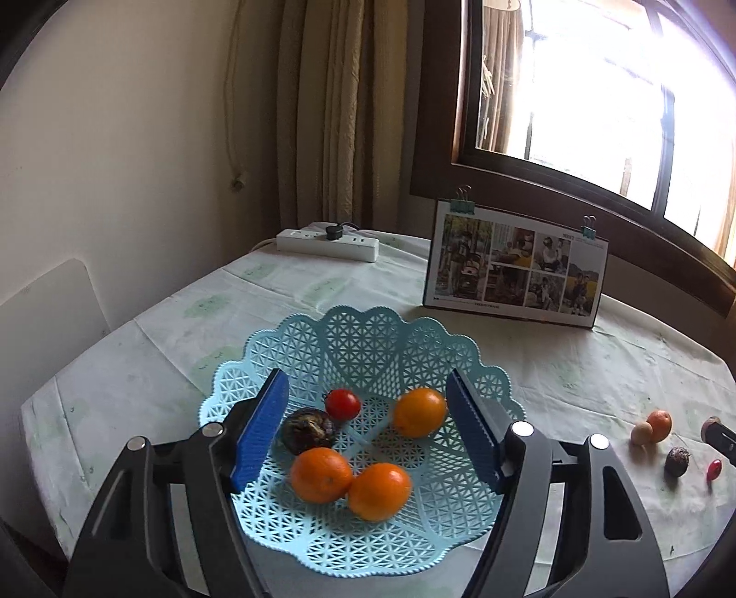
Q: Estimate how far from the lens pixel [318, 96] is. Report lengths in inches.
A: 24.2 inches
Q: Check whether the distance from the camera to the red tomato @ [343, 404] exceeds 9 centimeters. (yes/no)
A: yes
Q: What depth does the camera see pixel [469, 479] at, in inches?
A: 6.0 inches
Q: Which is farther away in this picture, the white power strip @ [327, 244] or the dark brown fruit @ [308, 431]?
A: the white power strip
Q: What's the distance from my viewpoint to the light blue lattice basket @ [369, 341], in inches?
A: 10.1 inches
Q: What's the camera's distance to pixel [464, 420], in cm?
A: 8.8 centimeters
